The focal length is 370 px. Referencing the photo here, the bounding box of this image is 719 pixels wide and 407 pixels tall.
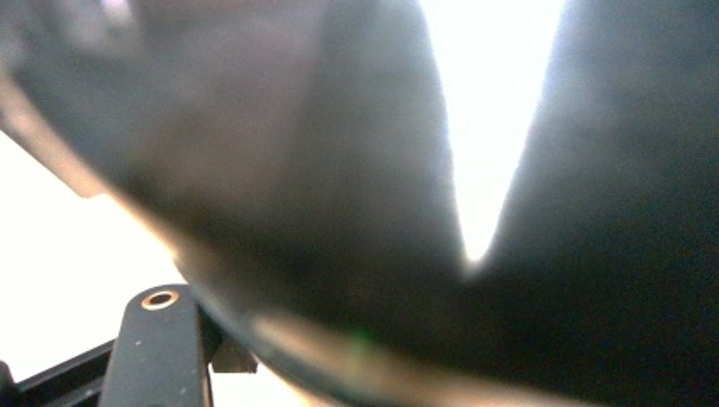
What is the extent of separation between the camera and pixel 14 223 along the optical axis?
0.503ft

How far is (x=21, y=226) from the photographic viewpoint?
15.3 centimetres

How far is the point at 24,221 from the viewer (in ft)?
0.506

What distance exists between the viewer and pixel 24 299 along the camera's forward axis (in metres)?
0.139
